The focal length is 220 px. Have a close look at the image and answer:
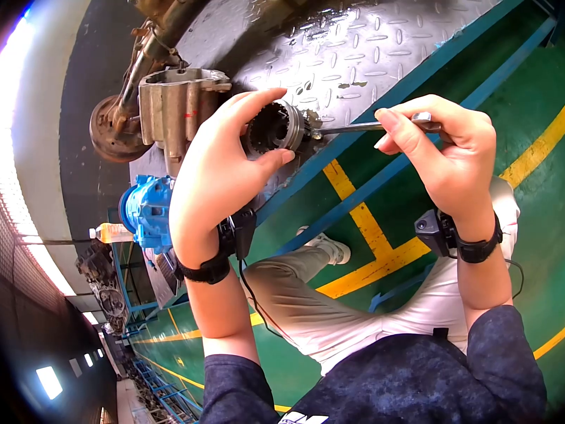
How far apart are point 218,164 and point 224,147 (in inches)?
0.53

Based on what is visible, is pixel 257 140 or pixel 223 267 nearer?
pixel 223 267

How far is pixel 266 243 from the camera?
1.23 meters

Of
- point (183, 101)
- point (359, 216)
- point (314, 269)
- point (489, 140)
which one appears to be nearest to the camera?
point (489, 140)

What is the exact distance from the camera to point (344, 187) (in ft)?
3.07

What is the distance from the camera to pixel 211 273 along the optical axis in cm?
20.5

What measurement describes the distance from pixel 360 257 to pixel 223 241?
0.81 m

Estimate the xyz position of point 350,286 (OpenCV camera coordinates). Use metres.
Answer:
(0.314, 0.355, 0.943)

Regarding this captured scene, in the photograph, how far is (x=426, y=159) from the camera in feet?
0.37

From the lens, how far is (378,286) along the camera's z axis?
0.88 metres

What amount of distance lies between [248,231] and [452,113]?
0.23 metres

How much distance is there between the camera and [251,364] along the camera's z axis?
0.820 feet

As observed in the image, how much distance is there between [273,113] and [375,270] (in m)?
0.83

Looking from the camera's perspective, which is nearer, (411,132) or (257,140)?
(411,132)

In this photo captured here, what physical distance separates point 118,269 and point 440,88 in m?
2.67

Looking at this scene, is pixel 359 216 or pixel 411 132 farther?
pixel 359 216

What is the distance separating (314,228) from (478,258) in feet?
1.98

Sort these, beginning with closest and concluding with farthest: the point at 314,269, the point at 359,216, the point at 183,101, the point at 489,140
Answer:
the point at 489,140
the point at 183,101
the point at 314,269
the point at 359,216

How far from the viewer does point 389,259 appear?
82.4 cm

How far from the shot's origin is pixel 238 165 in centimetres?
15.9

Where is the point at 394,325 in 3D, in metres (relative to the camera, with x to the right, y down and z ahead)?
(0.250, 0.268, 0.403)

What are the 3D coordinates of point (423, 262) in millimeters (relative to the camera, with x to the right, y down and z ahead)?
(594, 226, 762)

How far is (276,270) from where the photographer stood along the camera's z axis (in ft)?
2.00
